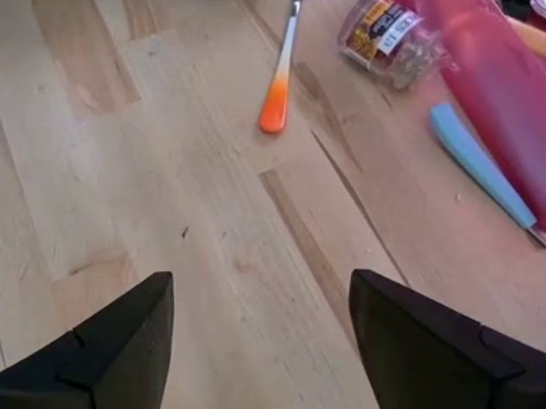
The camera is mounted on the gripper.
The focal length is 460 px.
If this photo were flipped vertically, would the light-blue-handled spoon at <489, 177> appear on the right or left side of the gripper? right
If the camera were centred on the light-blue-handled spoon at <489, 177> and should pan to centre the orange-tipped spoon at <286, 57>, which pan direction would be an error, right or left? right
